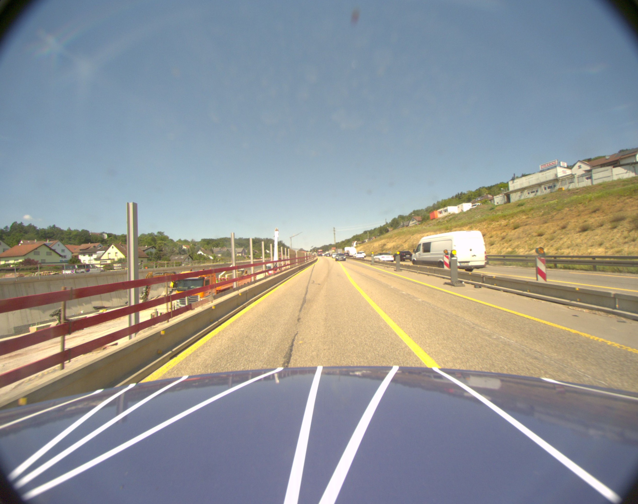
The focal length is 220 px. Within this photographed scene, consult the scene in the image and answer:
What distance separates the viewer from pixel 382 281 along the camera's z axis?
39.2 feet

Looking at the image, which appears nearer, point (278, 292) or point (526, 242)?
point (278, 292)

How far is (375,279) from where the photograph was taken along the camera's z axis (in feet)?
41.9

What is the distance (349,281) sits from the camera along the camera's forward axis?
1253 centimetres

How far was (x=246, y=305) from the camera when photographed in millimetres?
6952

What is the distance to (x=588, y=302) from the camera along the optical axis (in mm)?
5204

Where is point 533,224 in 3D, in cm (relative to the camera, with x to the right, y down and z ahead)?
(2365, -335, 2485)

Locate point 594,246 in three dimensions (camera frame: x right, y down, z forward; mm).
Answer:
(19943, -574, 16314)

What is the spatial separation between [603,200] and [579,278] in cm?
1711

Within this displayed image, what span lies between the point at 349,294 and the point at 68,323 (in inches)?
1128

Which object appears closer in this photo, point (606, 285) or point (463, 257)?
point (606, 285)

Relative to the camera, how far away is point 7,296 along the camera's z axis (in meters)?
20.2

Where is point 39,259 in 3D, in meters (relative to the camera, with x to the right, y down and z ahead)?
(-95.88, 1.60, 76.63)

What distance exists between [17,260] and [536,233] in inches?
5208

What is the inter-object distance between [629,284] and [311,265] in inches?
932

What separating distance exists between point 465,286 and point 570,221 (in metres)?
20.9

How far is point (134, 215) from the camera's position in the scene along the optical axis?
27.4 feet

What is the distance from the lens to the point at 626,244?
48.1 feet

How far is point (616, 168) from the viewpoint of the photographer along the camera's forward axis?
1660 inches

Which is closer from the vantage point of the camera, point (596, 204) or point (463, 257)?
point (463, 257)

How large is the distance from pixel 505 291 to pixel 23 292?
3718 cm

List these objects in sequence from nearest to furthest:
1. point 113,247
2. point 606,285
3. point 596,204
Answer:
1. point 606,285
2. point 596,204
3. point 113,247

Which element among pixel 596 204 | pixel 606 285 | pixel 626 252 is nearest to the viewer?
pixel 606 285
